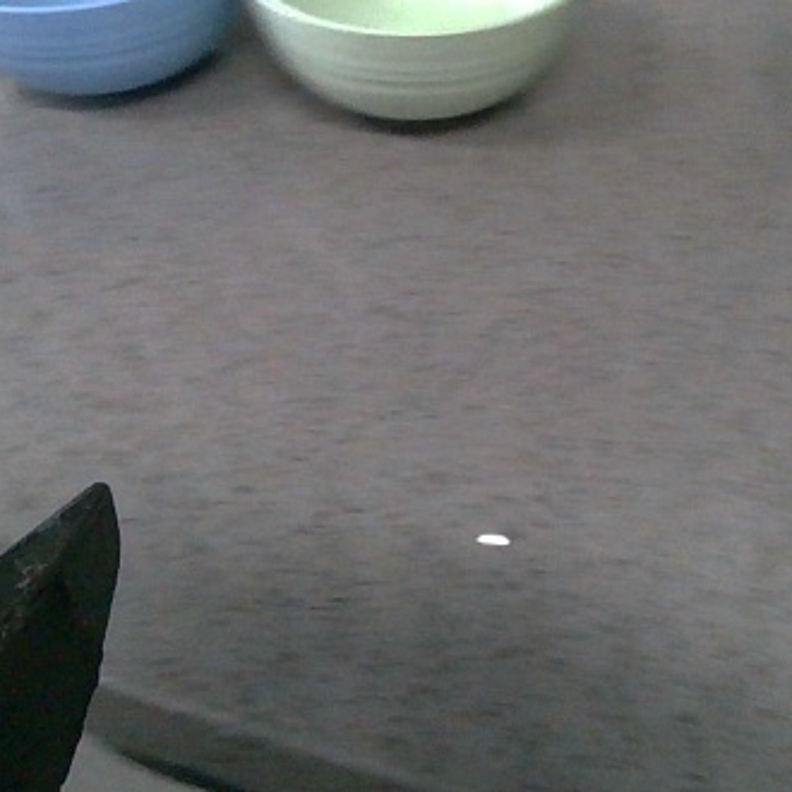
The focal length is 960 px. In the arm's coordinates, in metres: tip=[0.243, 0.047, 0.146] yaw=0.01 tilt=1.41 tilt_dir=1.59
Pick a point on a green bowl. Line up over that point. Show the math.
Green bowl: pixel (414, 3)
Where the gripper would land: below the picture
Gap right in the picture ≈ -0.013 m
Gap up in the picture ≈ 0.353 m
Picture right, in the arm's axes = (cos(yaw), sin(yaw)) = (cos(0.01), sin(0.01)) = (1.000, 0.010)
Picture up, in the arm's axes = (-sin(yaw), cos(yaw)) = (-0.010, 1.000)
Move = gap right × picture right + gap up × picture up = -0.013 × (1.000, 0.010) + 0.353 × (-0.010, 1.000) = (-0.017, 0.353) m
New position = tip + move = (0.243, 0.047) + (-0.017, 0.353) = (0.226, 0.400) m
Distance to move = √((-0.017)² + 0.353²) = 0.353 m
Lined up to begin with (within 0.02 m)? 0.353 ≥ 0.02, so no
